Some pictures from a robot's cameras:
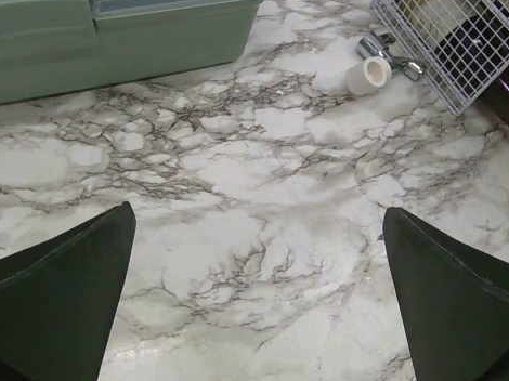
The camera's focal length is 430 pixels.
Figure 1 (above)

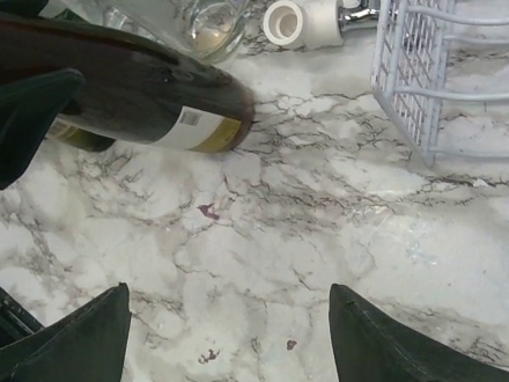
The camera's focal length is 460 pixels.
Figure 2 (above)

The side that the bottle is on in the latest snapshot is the left.
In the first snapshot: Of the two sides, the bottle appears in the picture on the right.
